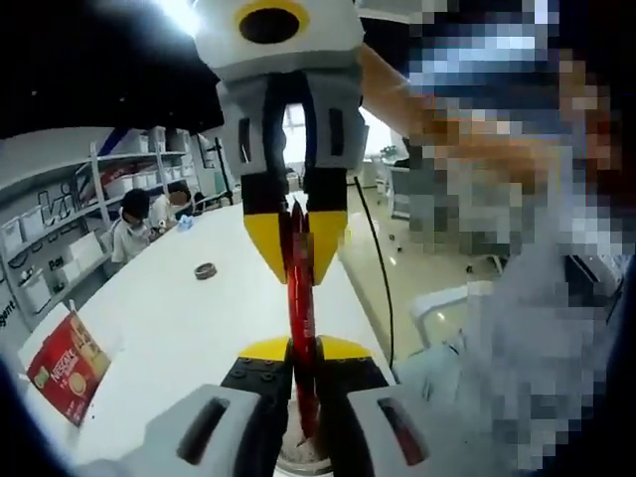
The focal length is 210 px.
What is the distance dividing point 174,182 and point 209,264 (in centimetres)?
344.9

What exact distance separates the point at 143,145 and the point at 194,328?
3348 mm

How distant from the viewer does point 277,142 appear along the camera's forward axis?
0.112 meters

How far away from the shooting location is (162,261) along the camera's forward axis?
2.722 ft

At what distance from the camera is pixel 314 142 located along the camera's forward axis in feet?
0.334

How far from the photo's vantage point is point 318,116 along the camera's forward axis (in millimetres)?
96

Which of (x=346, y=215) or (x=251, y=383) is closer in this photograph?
(x=251, y=383)

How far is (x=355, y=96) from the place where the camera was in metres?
0.090

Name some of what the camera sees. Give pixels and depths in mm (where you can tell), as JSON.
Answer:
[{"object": "red Nescafe box", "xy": [65, 362]}, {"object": "white table", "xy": [189, 328], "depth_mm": 406}, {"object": "thin red coffee pouch", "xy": [302, 299], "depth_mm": 109}, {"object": "clear cup", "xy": [288, 463]}]

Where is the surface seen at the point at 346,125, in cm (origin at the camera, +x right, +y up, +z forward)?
(1.8, 6.0, 9.7)

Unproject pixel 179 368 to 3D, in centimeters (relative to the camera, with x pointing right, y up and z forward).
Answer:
(-25.7, -24.9, 29.5)

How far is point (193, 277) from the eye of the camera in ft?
2.102

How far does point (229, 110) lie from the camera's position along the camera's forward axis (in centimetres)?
9.5

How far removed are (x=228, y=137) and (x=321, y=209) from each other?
0.067 metres

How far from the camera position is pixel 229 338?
0.374m

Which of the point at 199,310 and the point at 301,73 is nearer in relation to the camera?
the point at 301,73

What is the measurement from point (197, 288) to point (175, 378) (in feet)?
1.093

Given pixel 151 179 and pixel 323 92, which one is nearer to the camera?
pixel 323 92
